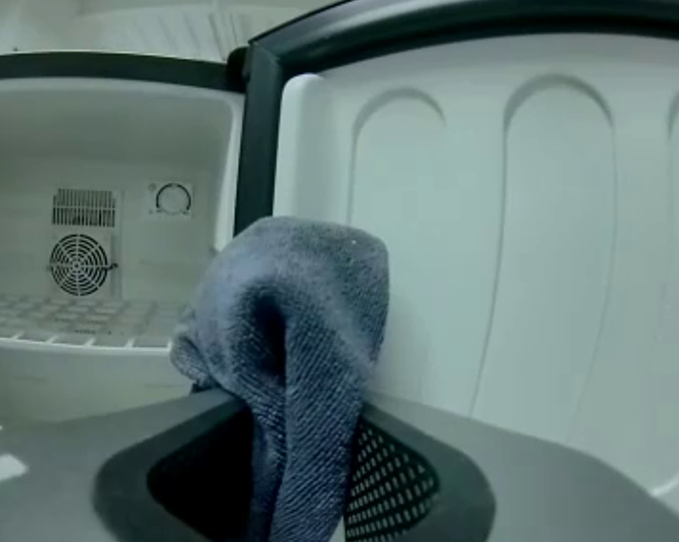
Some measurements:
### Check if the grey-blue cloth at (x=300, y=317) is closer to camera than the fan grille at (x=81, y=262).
Yes

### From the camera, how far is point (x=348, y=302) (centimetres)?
It's 9.3 centimetres away.

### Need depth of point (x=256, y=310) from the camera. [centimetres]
About 8.3 centimetres.

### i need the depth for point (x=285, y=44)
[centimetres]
Somewhere near 11.6 centimetres.

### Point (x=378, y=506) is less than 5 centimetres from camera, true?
No

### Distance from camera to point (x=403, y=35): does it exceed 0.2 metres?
No

